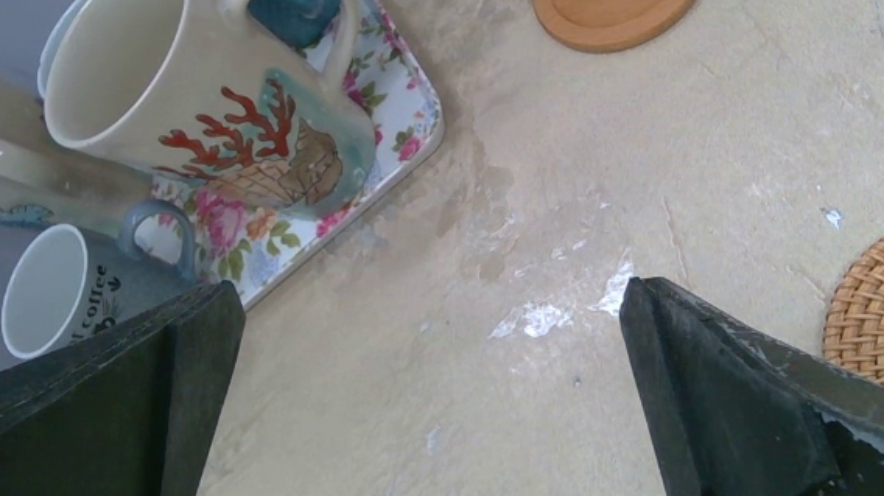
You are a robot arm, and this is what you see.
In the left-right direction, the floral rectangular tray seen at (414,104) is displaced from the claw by 0.9 inches left.
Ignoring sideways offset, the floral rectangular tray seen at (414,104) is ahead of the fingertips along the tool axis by 7.9 inches.
